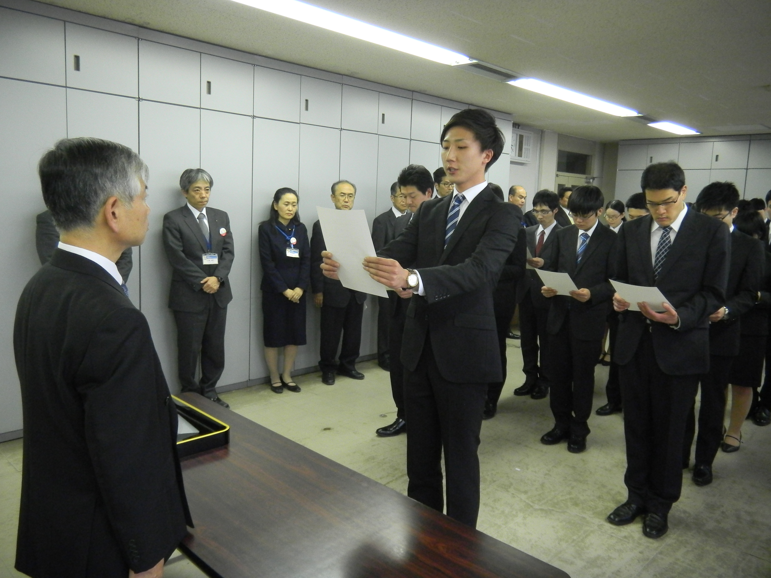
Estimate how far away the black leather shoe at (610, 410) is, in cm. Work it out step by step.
Edges: (595, 412), (621, 406)
Actual size across the view ≈ 21.0 cm
Size in pixels = √((621 - 595)² + (412 - 406)²) = 27 px
Focal length ≈ 620 px
Depth = focal length × actual size / size in pixels = 620 × 21.0 / 27 = 482.2 cm
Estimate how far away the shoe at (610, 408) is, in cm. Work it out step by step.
Edges: (595, 412), (621, 406)
Actual size across the view ≈ 21.0 cm
Size in pixels = √((621 - 595)² + (412 - 406)²) = 27 px
Depth = focal length × actual size / size in pixels = 620 × 21.0 / 27 = 482.2 cm
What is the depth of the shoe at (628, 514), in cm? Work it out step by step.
Edges: (611, 523), (638, 504)
Actual size across the view ≈ 16.4 cm
Size in pixels = √((638 - 611)² + (523 - 504)²) = 33 px
Depth = focal length × actual size / size in pixels = 620 × 16.4 / 33 = 308.1 cm
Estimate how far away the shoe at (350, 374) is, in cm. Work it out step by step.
Edges: (337, 369), (364, 377)
Actual size across the view ≈ 24.2 cm
Size in pixels = √((364 - 337)² + (377 - 369)²) = 28 px
Depth = focal length × actual size / size in pixels = 620 × 24.2 / 28 = 535.9 cm
